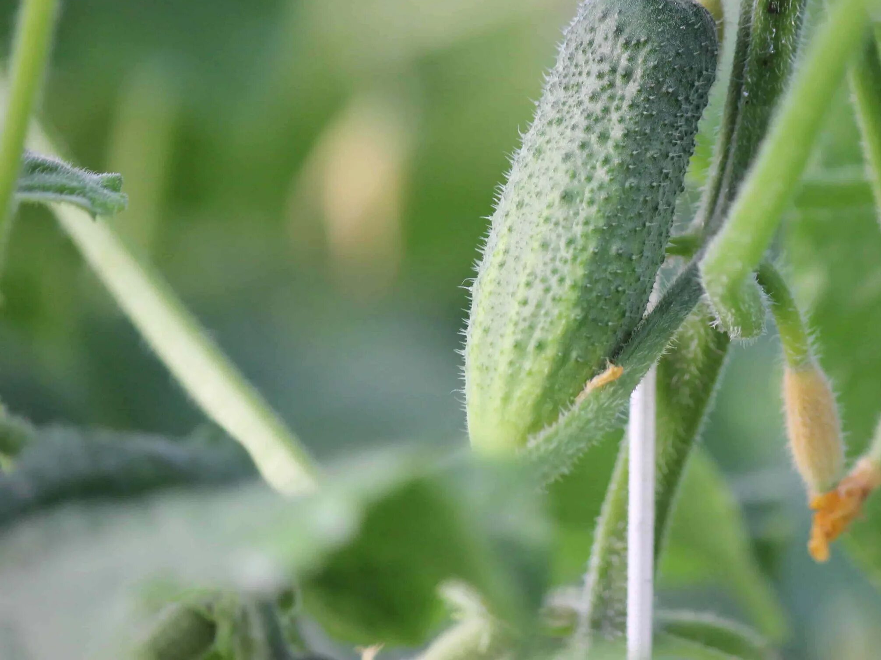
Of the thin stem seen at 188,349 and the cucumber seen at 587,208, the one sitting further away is the thin stem.
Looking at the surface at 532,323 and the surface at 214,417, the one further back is the surface at 214,417.
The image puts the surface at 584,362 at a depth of 38.3 centimetres.
